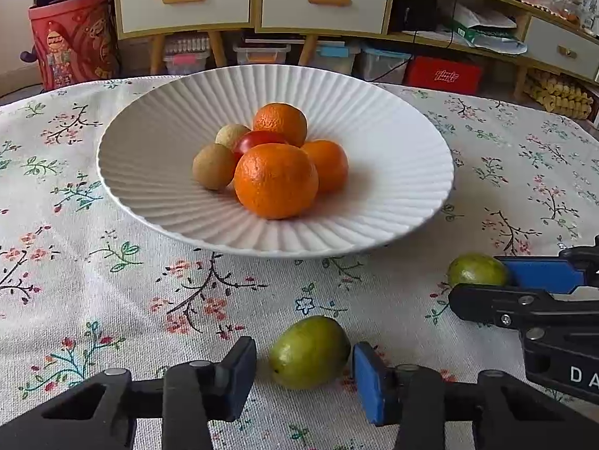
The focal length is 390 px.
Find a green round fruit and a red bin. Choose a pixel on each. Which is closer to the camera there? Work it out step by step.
Green round fruit: at (308, 355), depth ≈ 14.1 cm
Red bin: at (427, 72), depth ≈ 115.9 cm
Comparison: 14.1 < 115.9
Answer: green round fruit
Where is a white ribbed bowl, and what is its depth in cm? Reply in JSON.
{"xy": [398, 157], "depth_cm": 23.4}
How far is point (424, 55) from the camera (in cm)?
112.2
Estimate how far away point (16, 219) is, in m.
0.20
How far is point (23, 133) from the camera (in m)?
0.25
